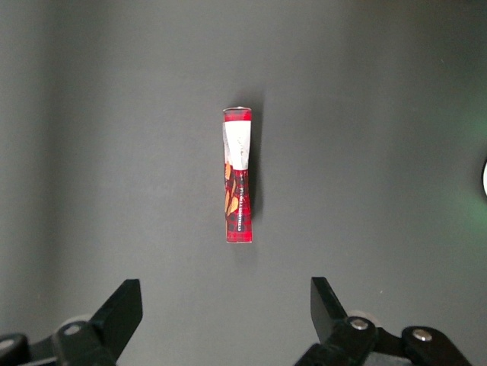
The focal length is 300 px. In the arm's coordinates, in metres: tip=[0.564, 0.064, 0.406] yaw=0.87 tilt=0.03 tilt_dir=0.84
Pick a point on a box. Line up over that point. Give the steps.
Box: at (237, 183)
Spot straight below the gripper: (231, 187)
Gap right in the picture ≈ 0.010 m
Gap up in the picture ≈ 0.010 m
Picture right, in the arm's axes = (cos(yaw), sin(yaw)) = (cos(0.87), sin(0.87)) = (0.645, 0.764)
Picture up, in the arm's axes = (-sin(yaw), cos(yaw)) = (-0.764, 0.645)
Move = gap right × picture right + gap up × picture up = 0.010 × (0.645, 0.764) + 0.010 × (-0.764, 0.645) = (-0.001, 0.014) m
Target = tip + move = (0.564, 0.064) + (-0.001, 0.014) = (0.563, 0.078) m
Length of the move = √((-0.001)² + 0.014²) = 0.014 m
Lined up to begin with (within 0.02 m)? 0.014 < 0.02, so yes
